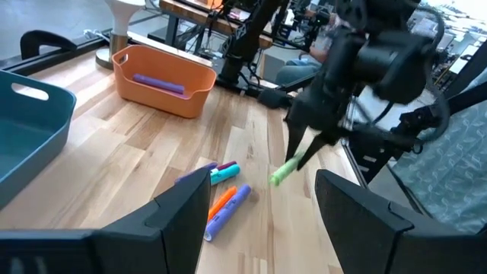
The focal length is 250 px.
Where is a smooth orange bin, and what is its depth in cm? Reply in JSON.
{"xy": [149, 62], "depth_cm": 59.5}
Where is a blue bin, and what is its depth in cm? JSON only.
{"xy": [34, 118], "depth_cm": 36.3}
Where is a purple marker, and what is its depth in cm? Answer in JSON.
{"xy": [221, 219], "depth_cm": 34.5}
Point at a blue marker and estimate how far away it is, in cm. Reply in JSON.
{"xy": [221, 175], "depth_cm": 41.3}
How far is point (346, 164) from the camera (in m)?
0.627
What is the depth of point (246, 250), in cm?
33.3
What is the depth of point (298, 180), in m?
0.499
